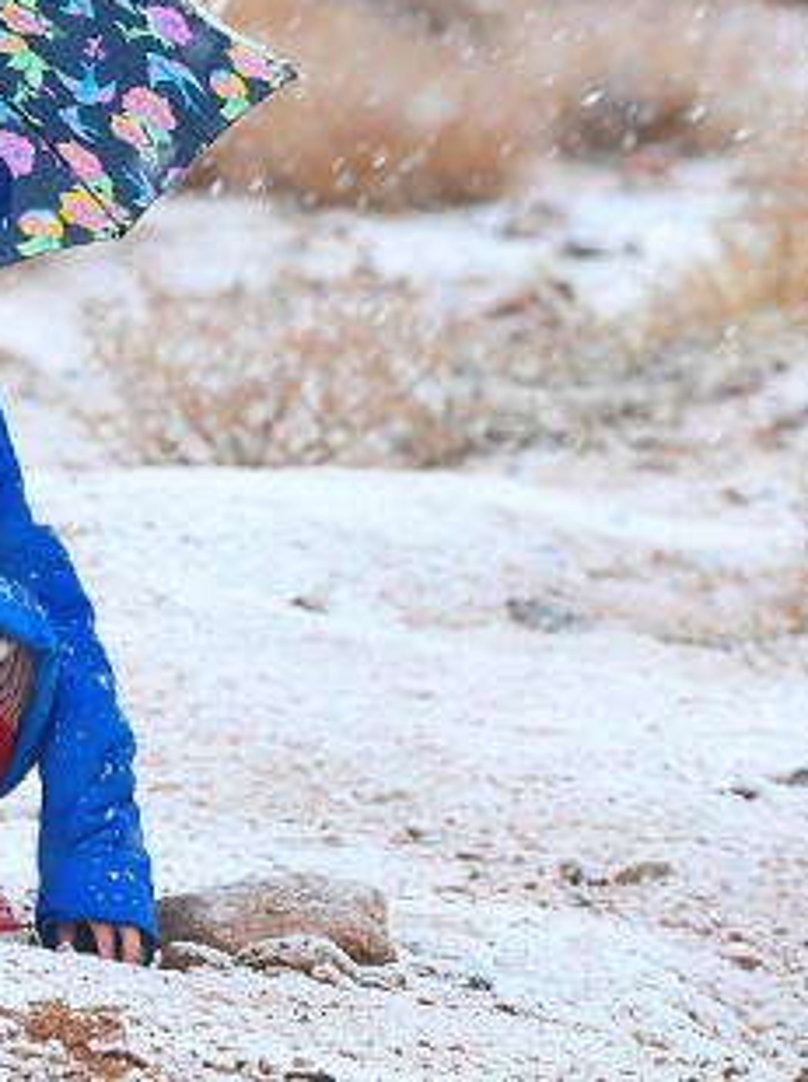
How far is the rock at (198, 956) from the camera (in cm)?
734.0
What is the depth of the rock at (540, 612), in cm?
1402.0
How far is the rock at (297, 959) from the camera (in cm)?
741.0
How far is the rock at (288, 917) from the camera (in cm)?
768.0
